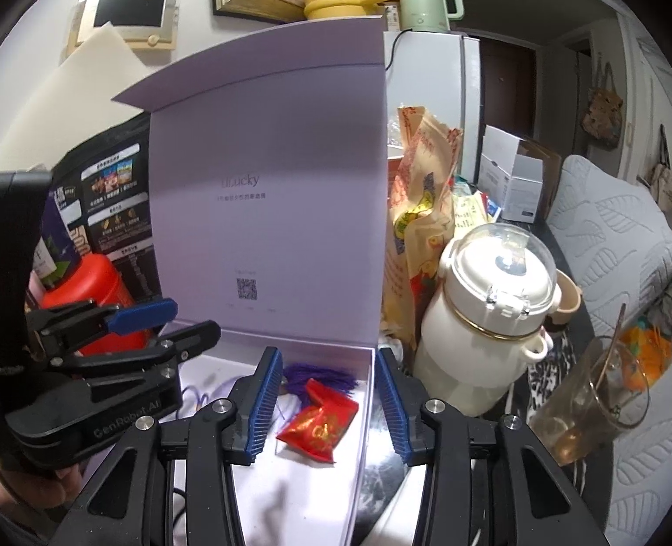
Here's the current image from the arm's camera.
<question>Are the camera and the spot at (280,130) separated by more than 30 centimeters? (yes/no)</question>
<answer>no</answer>
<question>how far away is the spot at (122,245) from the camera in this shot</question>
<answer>22.4 centimeters</answer>
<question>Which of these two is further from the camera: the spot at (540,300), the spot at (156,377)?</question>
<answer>the spot at (540,300)</answer>
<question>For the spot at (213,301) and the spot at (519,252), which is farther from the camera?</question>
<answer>the spot at (213,301)</answer>
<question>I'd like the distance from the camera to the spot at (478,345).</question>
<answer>14.8 centimeters</answer>
